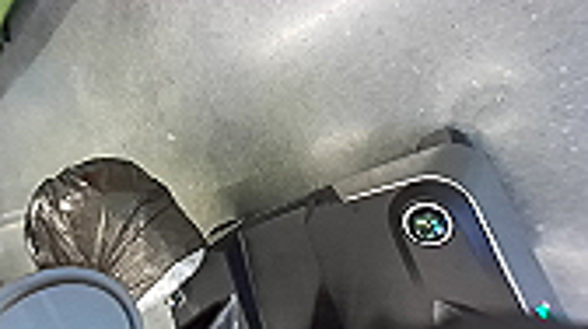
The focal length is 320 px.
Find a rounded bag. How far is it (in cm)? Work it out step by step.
Location: (110, 218)
Opposite edges: (58, 175), (149, 286)
Apparent size = √((149 − 58)² + (286 − 175)²) = 144 px
Physical size ≈ 26.9 cm
Distance = focal length × physical size / apparent size = 320 × 26.9 / 144 = 59.8 cm
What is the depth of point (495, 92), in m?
0.55
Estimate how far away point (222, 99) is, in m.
0.86
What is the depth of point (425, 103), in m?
0.61
